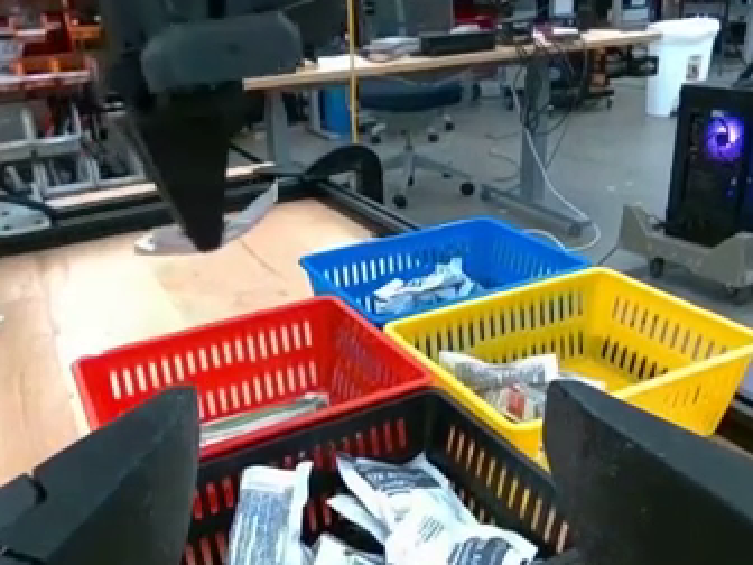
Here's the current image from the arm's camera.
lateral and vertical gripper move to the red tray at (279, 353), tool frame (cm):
left: 2; down: 13
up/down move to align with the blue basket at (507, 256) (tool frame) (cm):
down: 10
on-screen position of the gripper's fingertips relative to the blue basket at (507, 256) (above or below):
below
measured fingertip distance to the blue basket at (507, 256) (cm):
42
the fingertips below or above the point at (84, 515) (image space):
above
